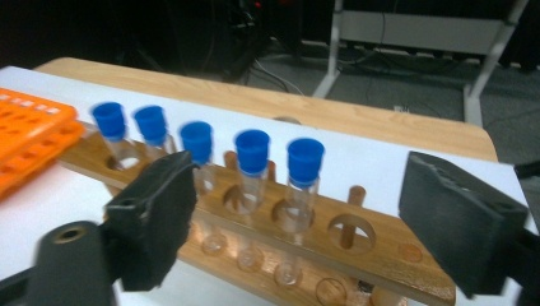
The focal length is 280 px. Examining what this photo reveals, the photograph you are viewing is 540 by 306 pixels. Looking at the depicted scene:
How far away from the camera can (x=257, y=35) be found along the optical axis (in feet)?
6.313

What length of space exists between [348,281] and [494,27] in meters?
1.579

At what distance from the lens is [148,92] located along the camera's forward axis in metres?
0.462

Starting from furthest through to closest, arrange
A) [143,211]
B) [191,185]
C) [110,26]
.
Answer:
[110,26] > [191,185] > [143,211]

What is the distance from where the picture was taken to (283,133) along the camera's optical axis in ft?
1.089

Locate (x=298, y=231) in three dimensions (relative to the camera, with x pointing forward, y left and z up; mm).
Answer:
(138, -15, -39)

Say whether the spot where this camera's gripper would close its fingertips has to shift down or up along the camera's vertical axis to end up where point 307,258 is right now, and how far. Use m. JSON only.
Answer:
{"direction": "down", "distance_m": 0.045}

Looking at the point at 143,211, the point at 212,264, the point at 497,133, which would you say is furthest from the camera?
the point at 497,133

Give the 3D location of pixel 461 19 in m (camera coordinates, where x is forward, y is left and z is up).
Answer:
(1.289, -0.903, 0.622)

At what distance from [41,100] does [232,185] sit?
0.306 metres

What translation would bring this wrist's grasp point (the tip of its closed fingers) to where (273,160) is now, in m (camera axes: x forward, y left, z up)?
(0.187, 0.005, -0.002)

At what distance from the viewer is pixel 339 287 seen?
0.183m

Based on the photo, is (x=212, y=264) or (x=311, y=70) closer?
(x=212, y=264)

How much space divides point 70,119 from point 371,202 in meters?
0.330

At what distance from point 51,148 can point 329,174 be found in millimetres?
300

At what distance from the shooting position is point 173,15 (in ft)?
4.478

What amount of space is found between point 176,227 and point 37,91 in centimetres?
51.7

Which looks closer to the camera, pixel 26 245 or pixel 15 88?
pixel 26 245

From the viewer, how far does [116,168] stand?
18.4 cm

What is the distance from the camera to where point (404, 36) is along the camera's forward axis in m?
1.432

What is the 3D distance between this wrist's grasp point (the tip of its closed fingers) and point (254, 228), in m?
0.045

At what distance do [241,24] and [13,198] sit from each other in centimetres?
168.6

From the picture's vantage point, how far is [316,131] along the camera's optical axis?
1.083 feet

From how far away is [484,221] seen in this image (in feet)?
0.200

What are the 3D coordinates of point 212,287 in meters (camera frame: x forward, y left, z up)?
(0.201, 0.042, -0.099)

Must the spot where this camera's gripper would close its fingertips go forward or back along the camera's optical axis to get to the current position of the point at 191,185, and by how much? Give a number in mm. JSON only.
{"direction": "back", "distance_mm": 24}

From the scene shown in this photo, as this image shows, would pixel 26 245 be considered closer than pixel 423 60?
Yes
